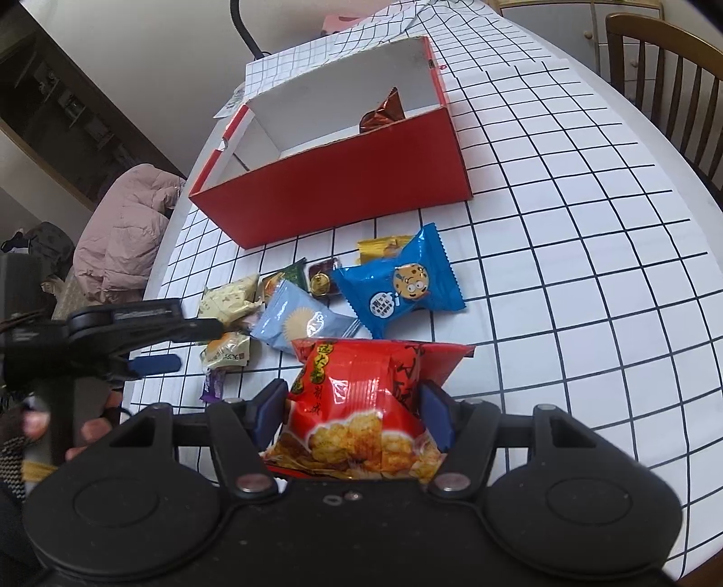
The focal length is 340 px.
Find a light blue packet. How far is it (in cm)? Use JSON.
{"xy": [301, 323], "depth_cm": 28.1}
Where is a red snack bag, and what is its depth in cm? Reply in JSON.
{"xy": [362, 407], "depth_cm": 11.9}
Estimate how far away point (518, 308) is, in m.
0.236
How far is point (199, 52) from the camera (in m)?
0.799
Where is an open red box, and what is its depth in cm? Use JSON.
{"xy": [344, 185], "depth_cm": 29.5}
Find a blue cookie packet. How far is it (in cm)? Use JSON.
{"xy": [400, 289], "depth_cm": 24.1}
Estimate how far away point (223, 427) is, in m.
0.077
